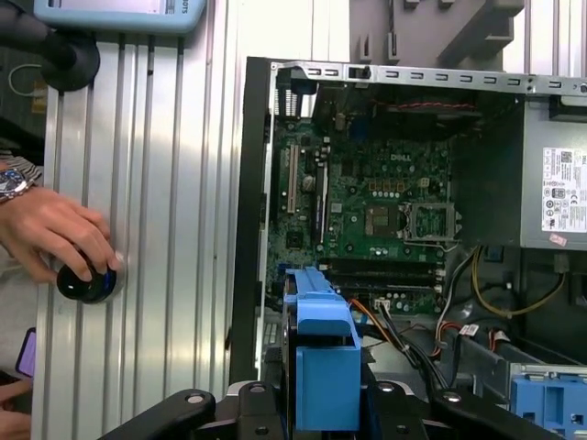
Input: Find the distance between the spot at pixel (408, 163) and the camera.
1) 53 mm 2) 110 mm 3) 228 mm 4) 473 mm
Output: 4
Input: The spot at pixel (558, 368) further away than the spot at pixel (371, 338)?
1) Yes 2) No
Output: 2
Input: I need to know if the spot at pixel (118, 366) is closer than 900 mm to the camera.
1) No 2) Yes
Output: 2
